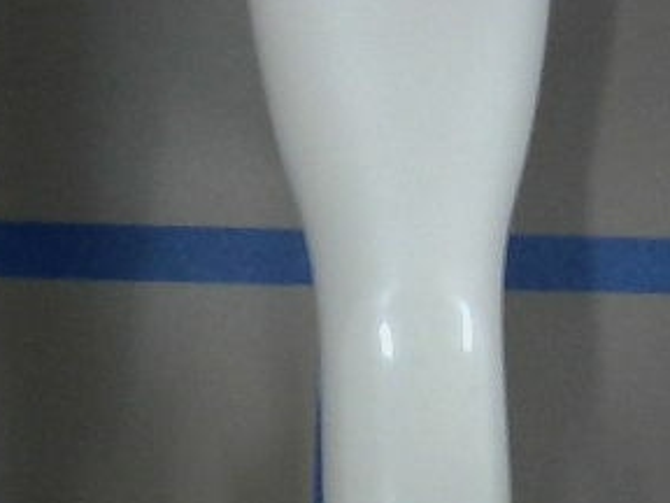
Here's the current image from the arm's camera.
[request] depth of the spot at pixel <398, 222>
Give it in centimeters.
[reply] 13.1
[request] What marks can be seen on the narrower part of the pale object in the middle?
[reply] There are two small bright streaks of reflected light on it.
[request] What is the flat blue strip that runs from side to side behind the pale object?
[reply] It looks like a strip of blue tape.
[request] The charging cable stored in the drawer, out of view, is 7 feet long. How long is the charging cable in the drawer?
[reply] 7 feet
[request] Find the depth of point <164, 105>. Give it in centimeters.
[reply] 18.4
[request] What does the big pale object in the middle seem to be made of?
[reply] It seems to be made of smooth, shiny plastic.
